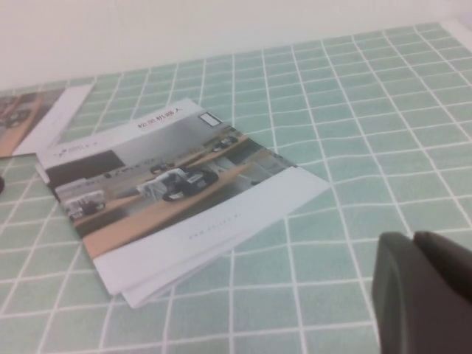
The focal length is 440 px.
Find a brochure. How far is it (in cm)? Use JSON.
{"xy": [166, 189], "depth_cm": 45.6}
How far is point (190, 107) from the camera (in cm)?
60.0
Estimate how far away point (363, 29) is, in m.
0.713
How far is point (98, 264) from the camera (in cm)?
37.5
